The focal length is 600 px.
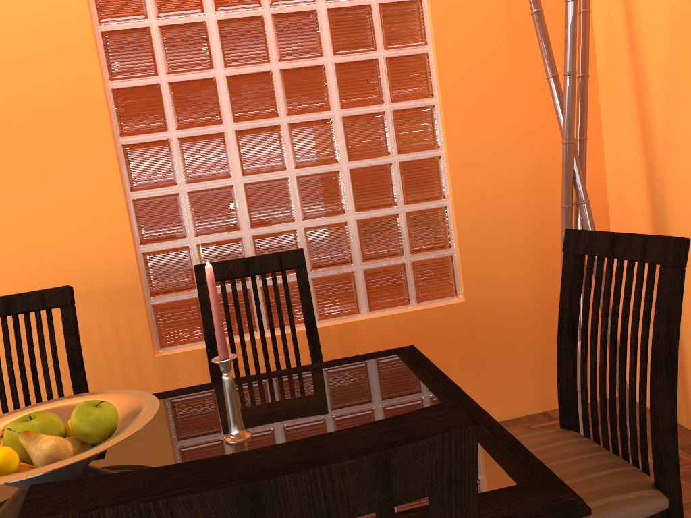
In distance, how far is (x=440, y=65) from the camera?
204 cm

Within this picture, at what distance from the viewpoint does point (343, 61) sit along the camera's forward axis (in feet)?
6.54

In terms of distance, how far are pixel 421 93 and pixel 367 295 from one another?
2.37ft

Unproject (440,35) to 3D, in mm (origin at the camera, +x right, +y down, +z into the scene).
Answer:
(321, -757, 2025)

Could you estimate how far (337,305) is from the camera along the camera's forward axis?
6.84 ft

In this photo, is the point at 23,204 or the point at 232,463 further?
the point at 23,204

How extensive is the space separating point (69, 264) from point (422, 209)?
118cm

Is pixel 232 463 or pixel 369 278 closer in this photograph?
pixel 232 463

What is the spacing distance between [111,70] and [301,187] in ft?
2.29

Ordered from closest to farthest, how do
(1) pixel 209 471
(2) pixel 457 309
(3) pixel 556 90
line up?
(1) pixel 209 471, (3) pixel 556 90, (2) pixel 457 309

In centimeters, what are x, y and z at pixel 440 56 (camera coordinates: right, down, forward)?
(32, -69, 203)

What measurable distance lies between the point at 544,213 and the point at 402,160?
559mm

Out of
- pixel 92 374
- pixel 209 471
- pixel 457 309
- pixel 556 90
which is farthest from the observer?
pixel 457 309

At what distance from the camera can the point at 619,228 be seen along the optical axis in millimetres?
2150

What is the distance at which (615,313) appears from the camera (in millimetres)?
1058

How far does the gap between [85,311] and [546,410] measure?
5.48 ft

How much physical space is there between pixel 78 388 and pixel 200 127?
2.98 feet

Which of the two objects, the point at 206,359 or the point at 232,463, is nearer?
the point at 232,463

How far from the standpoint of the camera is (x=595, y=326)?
111 centimetres

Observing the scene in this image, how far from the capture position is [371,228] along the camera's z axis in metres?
2.08

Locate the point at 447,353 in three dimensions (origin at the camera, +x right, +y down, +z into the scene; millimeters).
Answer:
(368, 341, 2151)

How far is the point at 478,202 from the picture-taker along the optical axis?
211cm

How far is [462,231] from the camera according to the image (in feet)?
6.93
